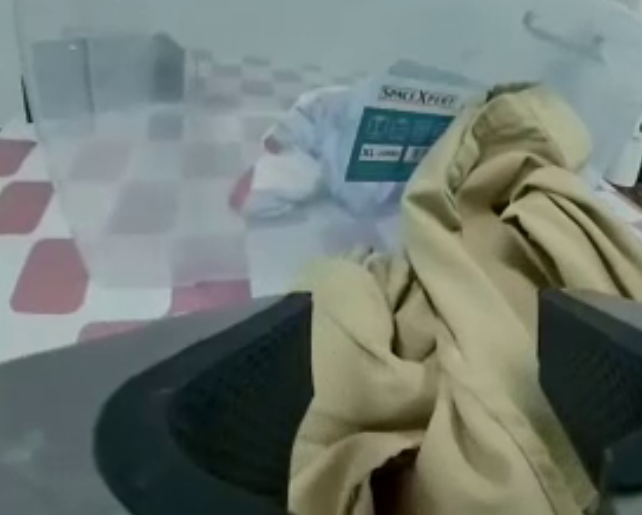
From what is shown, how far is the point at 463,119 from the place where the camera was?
224 millimetres

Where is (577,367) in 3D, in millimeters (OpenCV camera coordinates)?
(55, 30, 72)

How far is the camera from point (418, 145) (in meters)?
0.25

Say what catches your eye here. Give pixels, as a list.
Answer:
- tan garment [468,464]

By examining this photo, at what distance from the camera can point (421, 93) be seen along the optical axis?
21.7cm

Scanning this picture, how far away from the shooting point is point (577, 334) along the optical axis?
7.0cm

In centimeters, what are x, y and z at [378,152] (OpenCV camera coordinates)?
(4.1, -7.5, 25.3)

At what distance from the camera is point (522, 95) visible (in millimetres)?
209

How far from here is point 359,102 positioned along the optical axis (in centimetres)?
21.8

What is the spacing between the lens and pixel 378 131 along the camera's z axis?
0.24m

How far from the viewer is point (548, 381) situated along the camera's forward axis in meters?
0.08
